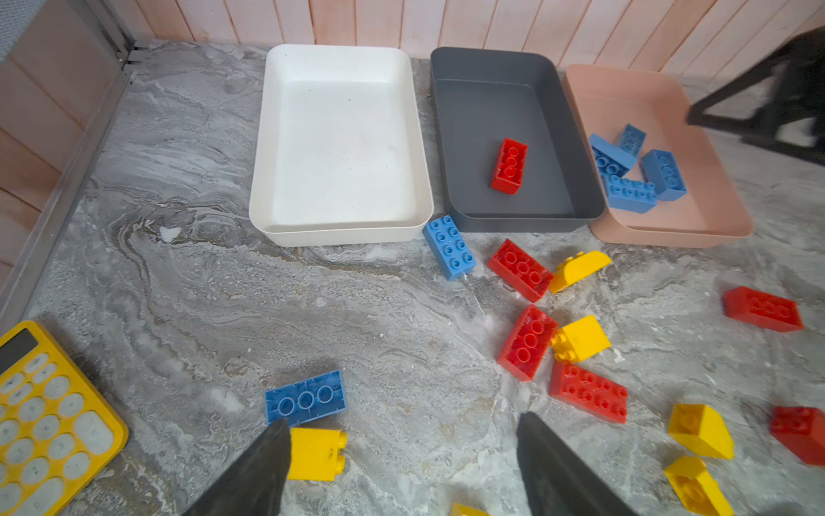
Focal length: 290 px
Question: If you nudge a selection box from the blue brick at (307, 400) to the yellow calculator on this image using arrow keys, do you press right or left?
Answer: left

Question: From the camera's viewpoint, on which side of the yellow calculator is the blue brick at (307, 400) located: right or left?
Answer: right

